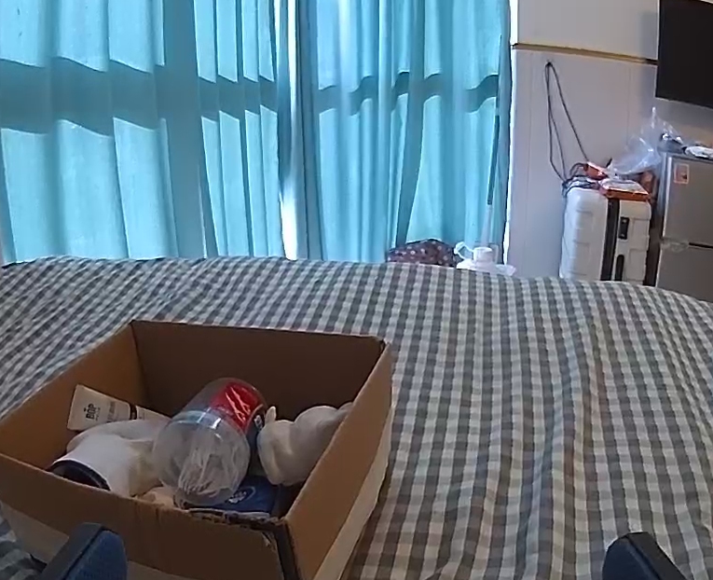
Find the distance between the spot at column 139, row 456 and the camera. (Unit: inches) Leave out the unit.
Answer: 14.0
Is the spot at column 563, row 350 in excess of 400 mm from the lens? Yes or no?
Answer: yes
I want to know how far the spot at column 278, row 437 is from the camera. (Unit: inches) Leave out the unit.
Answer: 14.7
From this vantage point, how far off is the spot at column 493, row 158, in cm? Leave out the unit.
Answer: 235.6
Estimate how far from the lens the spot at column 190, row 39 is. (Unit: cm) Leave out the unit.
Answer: 152.7
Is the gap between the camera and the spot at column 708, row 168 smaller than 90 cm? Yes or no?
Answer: no
